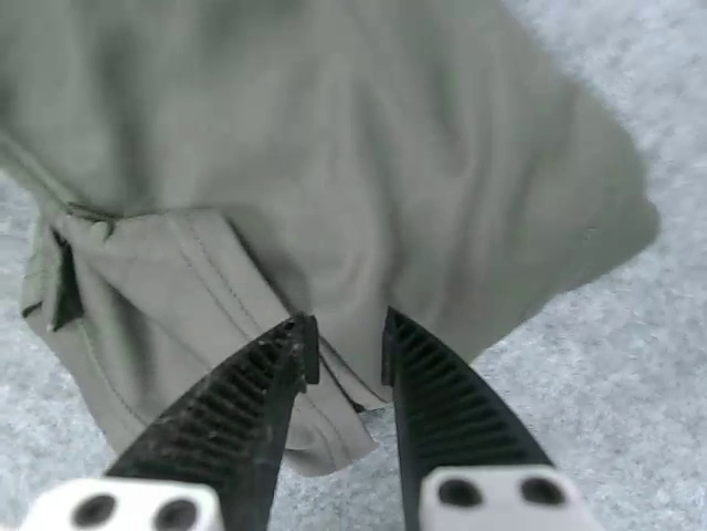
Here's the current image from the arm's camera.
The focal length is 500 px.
(1) What's the extra depth of point (23, 488) beyond point (71, 101) (inches)? Leave out the unit.
Solution: 2.4
(2) How far from the camera would you say point (613, 273) is (inches)? Leave out the unit.
Solution: 7.4
(3) Taking depth into account, what's the distance between point (244, 175) and point (372, 218) (inches)? Leave out the unit.
Solution: 1.8
(4) Report the depth value at point (244, 175). (Unit: inches) Leave out the unit.
Solution: 6.8
(5) please estimate depth for point (621, 267)
(Unit: inches) Leave out the unit.
Solution: 7.4
